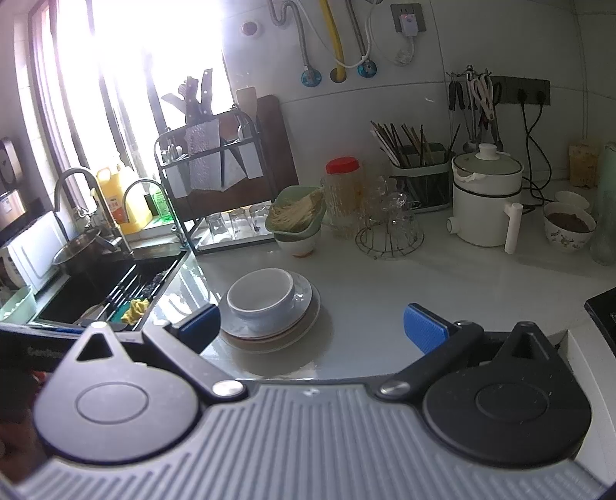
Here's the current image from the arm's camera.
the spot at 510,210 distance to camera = 0.47 m.
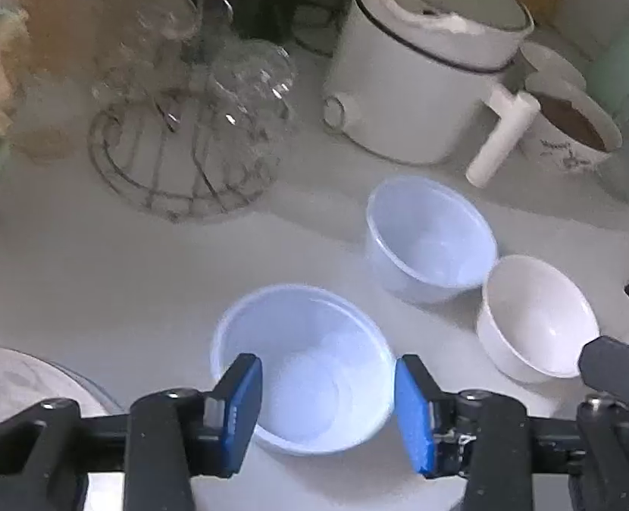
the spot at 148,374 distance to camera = 0.36 m.
